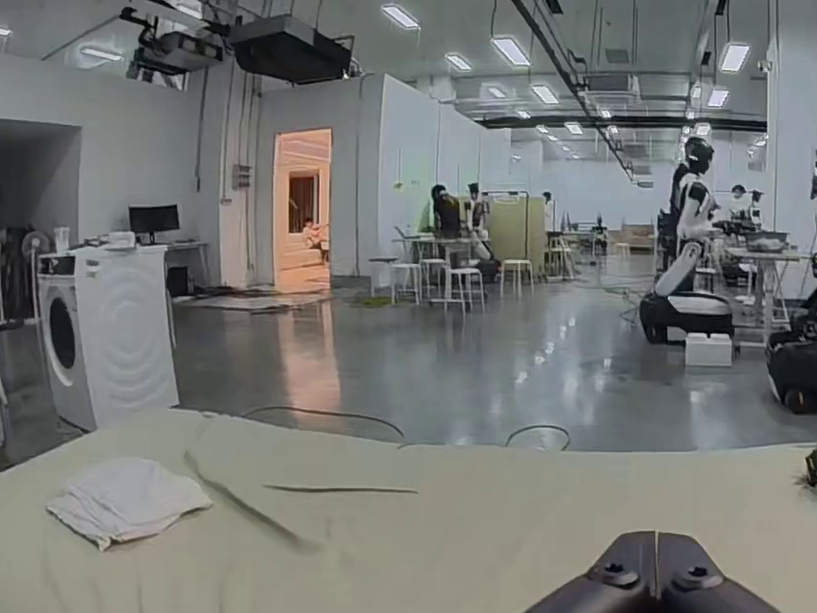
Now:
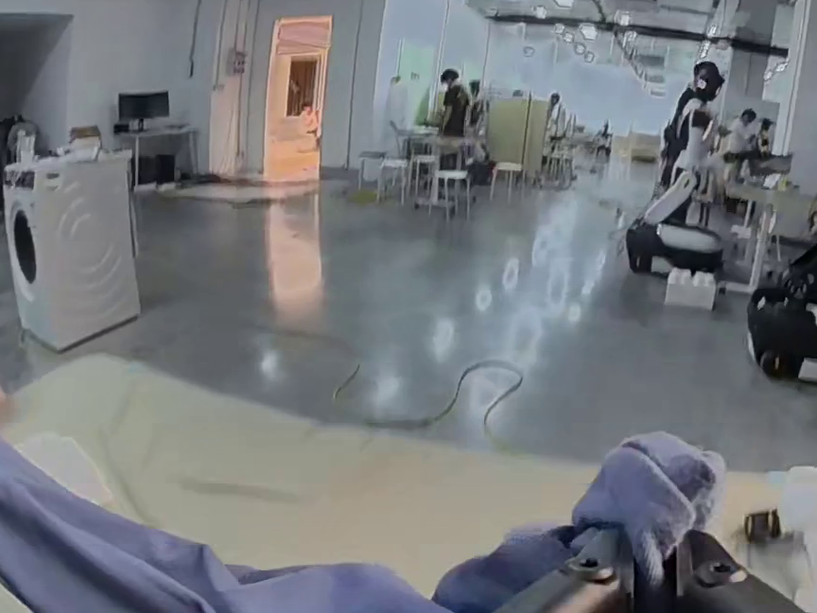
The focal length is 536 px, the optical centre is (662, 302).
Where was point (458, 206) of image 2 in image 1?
[471, 302]
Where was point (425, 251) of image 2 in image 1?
[446, 342]
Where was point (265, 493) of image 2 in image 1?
[369, 489]
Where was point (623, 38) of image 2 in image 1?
[606, 131]
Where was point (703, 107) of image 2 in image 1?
[696, 179]
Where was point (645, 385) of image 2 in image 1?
[680, 431]
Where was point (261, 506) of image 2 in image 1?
[368, 497]
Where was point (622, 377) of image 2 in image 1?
[658, 427]
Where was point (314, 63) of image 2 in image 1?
[314, 178]
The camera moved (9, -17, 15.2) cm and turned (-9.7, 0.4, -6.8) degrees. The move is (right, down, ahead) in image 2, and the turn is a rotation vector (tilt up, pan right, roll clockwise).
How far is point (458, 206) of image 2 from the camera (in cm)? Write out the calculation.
Match in image 1: (471, 302)
Lens distortion: too large to triangulate
Estimated depth ≈ 518.4 cm
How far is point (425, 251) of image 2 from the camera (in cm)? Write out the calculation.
Match in image 1: (446, 342)
Lens distortion: too large to triangulate
Estimated depth ≈ 369.6 cm
